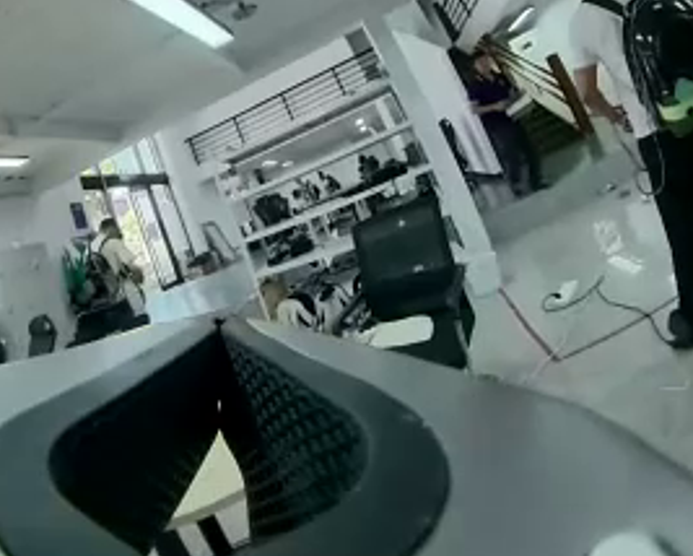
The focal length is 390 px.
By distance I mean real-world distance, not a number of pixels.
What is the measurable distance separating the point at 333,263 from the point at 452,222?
135.1cm

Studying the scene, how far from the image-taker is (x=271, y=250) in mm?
4326

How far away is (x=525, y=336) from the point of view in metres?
2.44

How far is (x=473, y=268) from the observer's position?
3301mm

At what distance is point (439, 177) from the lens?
392.2cm

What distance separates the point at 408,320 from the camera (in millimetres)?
2109

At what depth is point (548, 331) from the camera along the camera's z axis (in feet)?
7.77

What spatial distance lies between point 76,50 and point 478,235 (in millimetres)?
4021

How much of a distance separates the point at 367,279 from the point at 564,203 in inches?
133.73

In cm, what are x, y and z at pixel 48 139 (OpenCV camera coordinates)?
(-304.7, -125.8, 307.8)

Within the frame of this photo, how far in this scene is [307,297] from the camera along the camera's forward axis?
377.2cm

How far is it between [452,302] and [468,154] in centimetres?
492.9

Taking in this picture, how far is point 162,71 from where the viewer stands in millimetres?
3203

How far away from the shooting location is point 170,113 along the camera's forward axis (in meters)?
4.06

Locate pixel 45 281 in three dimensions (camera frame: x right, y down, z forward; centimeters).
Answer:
(-392.3, 33.7, 439.3)

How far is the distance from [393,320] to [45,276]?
473.6 cm

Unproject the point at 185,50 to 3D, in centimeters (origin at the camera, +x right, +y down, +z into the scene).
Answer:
(-142.6, -205.9, 296.9)
